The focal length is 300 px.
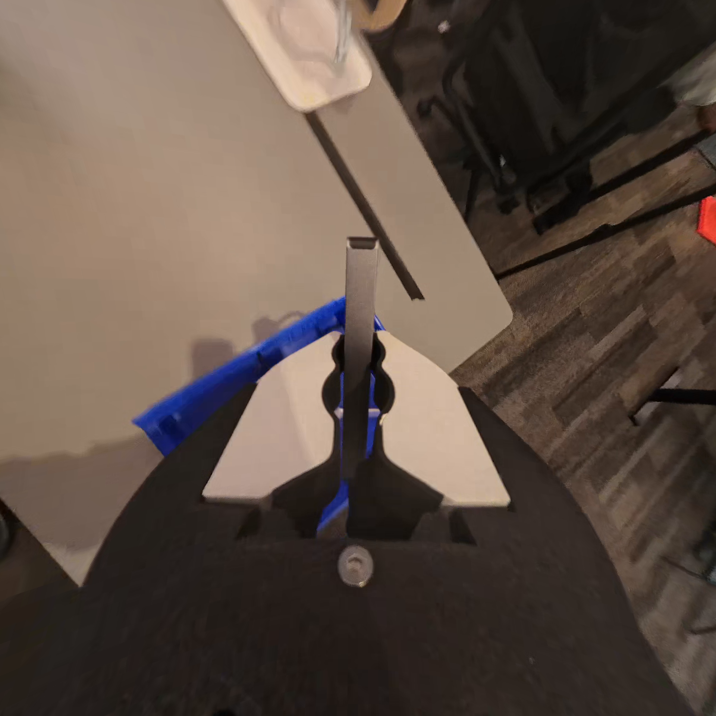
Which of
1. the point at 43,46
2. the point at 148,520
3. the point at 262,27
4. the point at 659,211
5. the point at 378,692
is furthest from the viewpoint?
the point at 659,211

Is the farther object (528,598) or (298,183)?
(298,183)

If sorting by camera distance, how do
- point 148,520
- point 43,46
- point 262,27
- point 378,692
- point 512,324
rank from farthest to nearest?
point 512,324 > point 262,27 > point 43,46 > point 148,520 > point 378,692

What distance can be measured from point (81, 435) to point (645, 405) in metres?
2.529

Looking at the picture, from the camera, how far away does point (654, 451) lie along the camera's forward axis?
1.848 metres

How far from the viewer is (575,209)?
5.169 feet

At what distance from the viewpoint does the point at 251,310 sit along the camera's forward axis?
16.99 inches

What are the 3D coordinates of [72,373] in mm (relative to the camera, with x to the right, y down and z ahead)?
(-342, 19, 361)

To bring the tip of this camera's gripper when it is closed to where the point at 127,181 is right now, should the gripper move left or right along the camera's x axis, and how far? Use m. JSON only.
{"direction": "left", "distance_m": 0.300}

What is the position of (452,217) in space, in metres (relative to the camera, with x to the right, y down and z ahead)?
(0.175, -0.259, 0.554)

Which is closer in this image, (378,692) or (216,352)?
(378,692)

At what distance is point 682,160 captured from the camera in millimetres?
2132

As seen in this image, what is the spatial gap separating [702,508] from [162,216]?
10.506ft

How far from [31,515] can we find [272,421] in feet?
1.518

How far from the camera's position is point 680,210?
2.080 meters

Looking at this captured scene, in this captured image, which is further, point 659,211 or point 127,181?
point 659,211

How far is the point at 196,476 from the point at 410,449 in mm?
49

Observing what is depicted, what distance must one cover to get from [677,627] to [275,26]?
10.814 ft

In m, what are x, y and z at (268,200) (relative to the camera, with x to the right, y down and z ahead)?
(-0.133, -0.236, 0.448)

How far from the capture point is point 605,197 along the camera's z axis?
6.004 feet

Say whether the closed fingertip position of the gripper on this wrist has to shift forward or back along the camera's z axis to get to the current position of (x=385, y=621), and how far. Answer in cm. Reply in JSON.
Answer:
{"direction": "back", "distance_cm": 10.0}

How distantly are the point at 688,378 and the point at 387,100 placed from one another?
2676mm

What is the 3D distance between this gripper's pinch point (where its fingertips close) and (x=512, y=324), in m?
1.617

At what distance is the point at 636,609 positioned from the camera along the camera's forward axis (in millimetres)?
1729

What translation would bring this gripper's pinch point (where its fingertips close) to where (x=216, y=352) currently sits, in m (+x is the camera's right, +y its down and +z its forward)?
(-0.195, 0.002, 0.269)

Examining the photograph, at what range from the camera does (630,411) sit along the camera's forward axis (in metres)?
1.801

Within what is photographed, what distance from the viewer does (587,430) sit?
5.499 feet
